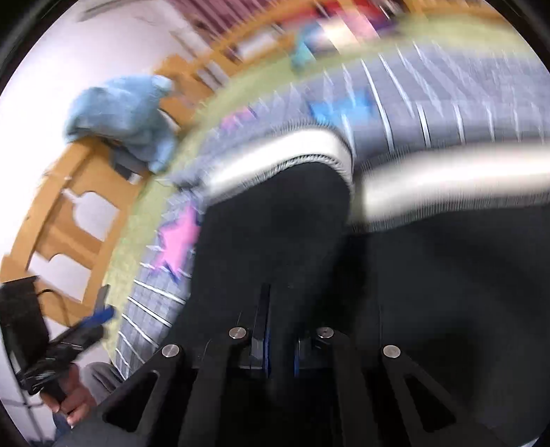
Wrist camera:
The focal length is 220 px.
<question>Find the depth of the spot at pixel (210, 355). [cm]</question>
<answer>6.4</answer>
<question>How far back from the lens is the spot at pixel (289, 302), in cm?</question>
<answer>11.5</answer>
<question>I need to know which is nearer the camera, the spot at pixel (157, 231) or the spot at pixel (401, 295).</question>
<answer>spot at pixel (401, 295)</answer>
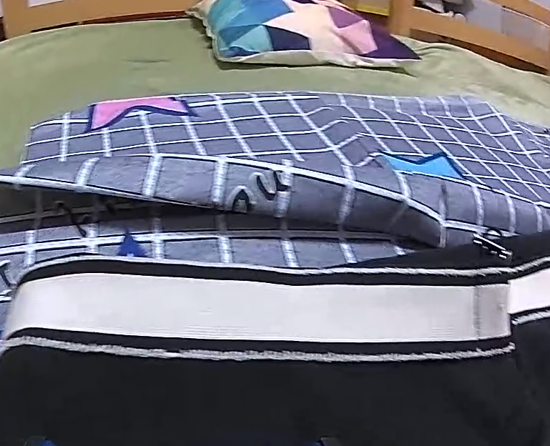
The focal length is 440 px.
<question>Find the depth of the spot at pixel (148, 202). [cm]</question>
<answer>29.0</answer>
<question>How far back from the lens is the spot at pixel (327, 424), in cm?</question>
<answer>15.9</answer>
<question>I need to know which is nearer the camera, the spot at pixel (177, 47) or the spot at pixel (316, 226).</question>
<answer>spot at pixel (316, 226)</answer>
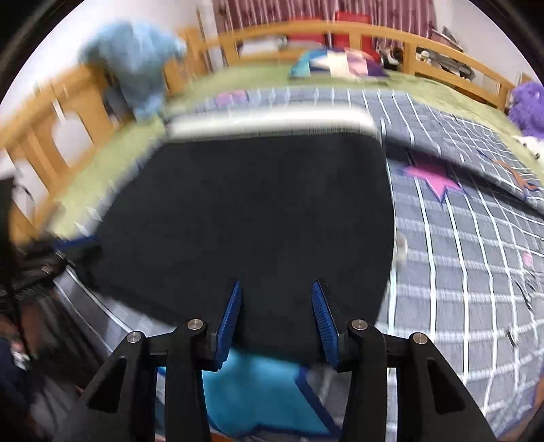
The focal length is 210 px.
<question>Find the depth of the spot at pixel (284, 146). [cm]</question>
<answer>20.6</answer>
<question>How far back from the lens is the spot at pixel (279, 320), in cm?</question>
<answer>12.1</answer>
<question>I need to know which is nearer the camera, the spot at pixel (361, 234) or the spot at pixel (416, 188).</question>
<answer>spot at pixel (361, 234)</answer>
